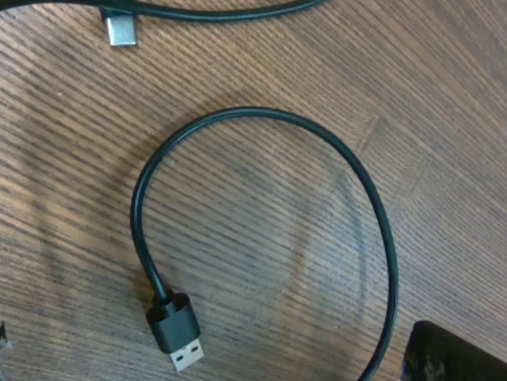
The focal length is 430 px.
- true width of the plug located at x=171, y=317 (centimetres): 1.5
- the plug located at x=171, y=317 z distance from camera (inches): 5.6
